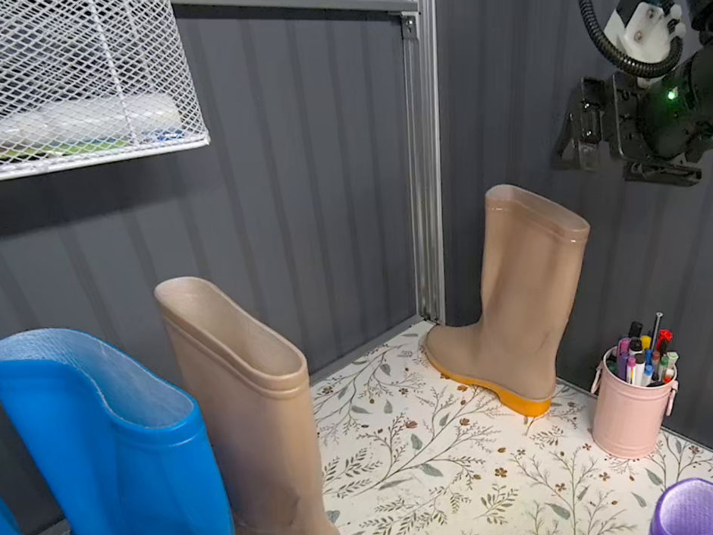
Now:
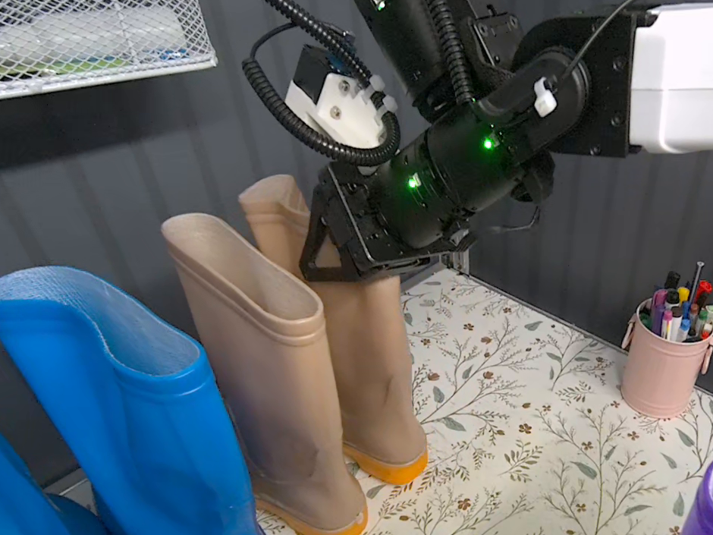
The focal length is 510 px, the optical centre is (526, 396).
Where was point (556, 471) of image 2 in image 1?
[531, 513]
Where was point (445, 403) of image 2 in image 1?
[423, 450]
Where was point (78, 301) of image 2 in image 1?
[75, 360]
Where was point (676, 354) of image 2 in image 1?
[642, 398]
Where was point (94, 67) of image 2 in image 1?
[97, 149]
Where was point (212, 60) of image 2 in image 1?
[205, 139]
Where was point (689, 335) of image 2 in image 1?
[653, 380]
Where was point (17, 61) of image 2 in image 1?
[26, 145]
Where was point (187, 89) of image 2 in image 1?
[179, 165]
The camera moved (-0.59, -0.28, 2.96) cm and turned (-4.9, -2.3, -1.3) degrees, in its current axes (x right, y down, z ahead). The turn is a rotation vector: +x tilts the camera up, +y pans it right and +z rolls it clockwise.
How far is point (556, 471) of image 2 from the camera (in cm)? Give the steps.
Same point in image 1: (531, 513)
Lens distortion: small, but non-square pixels can throw off triangulation
Depth ≈ 59.1 cm
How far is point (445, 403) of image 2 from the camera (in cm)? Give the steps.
Same point in image 1: (423, 450)
Lens distortion: small
With the camera's turn undone = (423, 450) rotated by (4.9, 2.3, 1.3) degrees = (444, 404)
Disparity in x = 444 − 445 = -1 px, too small to triangulate
Depth ≈ 65.7 cm
